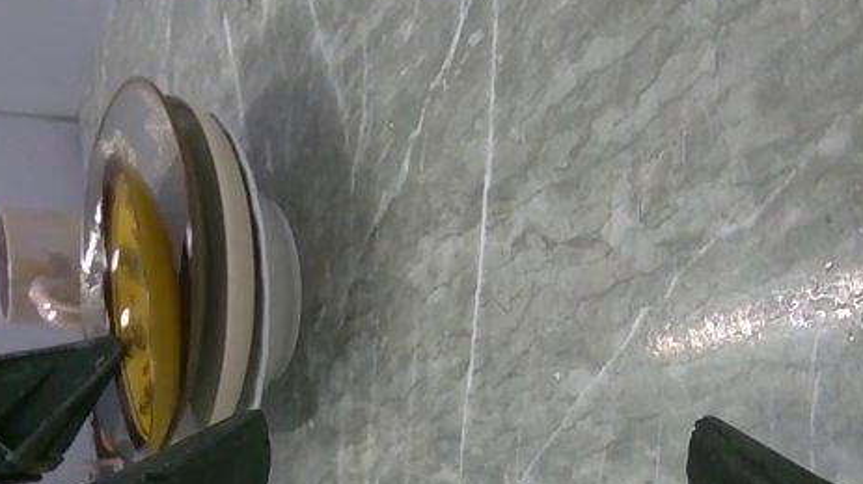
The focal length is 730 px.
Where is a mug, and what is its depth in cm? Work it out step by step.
Position in the image: (34, 241)
Endpoints: (36, 320), (38, 208)
Span in pixels = sqrt((38 - 36)^2 + (320 - 208)^2) = 112 px
Actual span ≈ 8.3 cm
Distance = focal length * actual span / span in pixels = 730 * 8.3 / 112 = 54.1 cm
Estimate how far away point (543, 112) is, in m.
0.26
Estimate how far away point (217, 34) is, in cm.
49.6
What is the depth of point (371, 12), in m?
0.34
